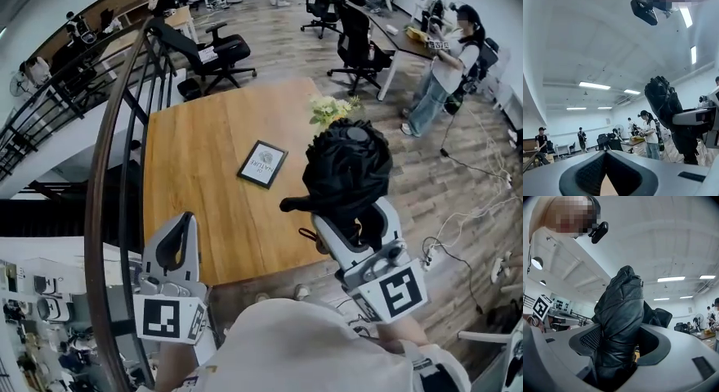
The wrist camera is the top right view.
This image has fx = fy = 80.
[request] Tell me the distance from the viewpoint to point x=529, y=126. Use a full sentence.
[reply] The depth of point x=529, y=126 is 285 centimeters.
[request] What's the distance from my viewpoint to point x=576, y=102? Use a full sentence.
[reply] Point x=576, y=102 is at a depth of 502 centimeters.
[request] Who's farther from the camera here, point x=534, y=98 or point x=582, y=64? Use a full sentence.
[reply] In this photo, of point x=534, y=98 and point x=582, y=64, the more distant one is point x=582, y=64.
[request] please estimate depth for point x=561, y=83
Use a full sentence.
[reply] From the lens, point x=561, y=83 is about 295 centimeters away.
